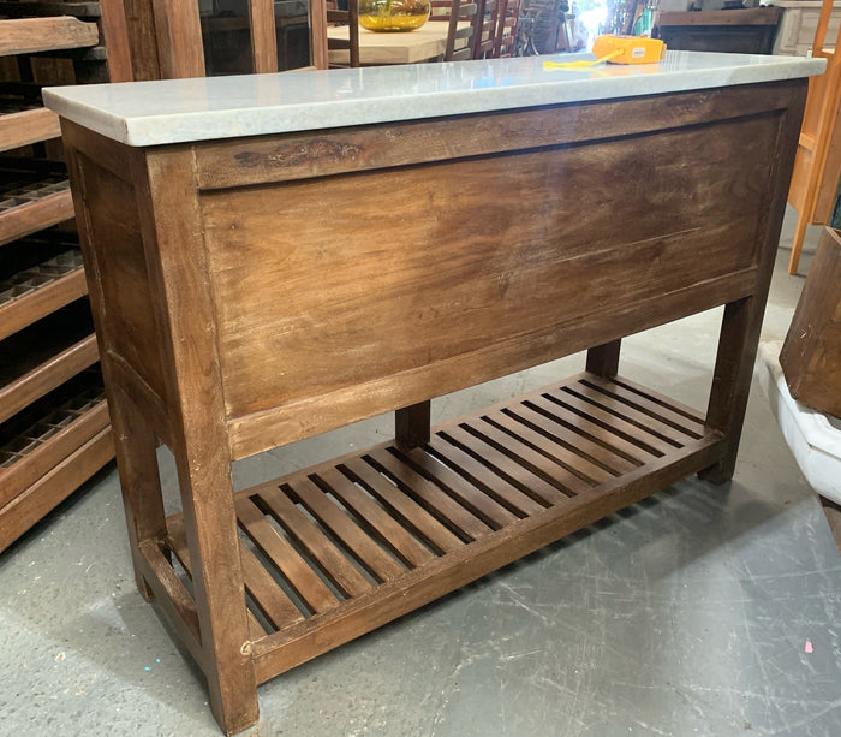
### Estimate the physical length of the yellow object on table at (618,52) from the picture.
0.26 m

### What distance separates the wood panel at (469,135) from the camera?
2.04 m

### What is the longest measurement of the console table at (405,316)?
1.45 m

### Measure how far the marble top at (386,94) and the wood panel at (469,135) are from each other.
0.18 m

